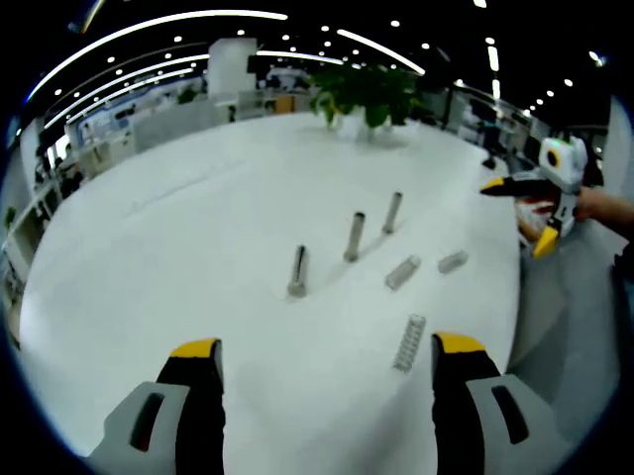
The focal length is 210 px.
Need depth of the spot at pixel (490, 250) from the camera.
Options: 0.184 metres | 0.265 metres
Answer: 0.265 metres
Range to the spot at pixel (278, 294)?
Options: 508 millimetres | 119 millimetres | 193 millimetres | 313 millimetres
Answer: 193 millimetres
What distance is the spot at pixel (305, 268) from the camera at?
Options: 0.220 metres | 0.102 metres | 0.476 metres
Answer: 0.220 metres
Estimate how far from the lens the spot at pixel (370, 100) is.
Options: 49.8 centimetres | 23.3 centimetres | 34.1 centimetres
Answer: 49.8 centimetres
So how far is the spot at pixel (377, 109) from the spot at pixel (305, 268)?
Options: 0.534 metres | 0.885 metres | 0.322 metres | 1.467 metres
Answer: 0.534 metres
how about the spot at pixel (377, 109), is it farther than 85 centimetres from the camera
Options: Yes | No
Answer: No
